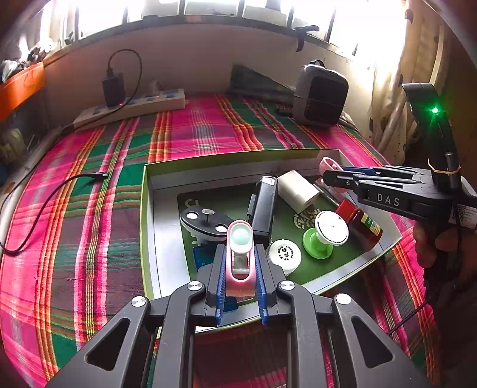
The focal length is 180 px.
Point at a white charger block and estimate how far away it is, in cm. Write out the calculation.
Location: (296, 191)
Opposite edges: (284, 201), (306, 179)
Size in pixels = √((306 - 284)² + (201 - 179)²) = 31 px
Actual size ≈ 3.3 cm
Distance from the camera = focal length × actual size / size in pixels = 180 × 3.3 / 31 = 19.2 cm
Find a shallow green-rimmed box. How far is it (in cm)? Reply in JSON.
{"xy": [146, 209], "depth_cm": 13.9}
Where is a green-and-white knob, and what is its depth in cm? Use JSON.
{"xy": [323, 235], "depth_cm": 13.2}
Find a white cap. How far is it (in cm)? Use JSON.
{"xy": [284, 253], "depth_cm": 13.3}
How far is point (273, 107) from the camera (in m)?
0.38
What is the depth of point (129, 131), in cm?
25.8
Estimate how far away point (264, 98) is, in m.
0.41
